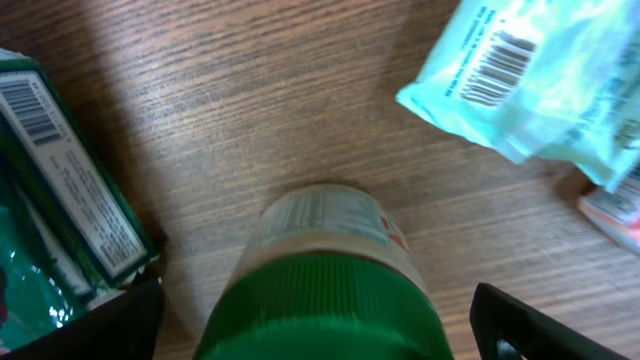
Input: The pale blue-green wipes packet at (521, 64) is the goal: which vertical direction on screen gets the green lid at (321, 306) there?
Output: up
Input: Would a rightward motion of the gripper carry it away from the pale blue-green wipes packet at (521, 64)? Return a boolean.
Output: false
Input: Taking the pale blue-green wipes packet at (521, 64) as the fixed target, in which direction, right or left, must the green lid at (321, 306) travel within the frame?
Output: right
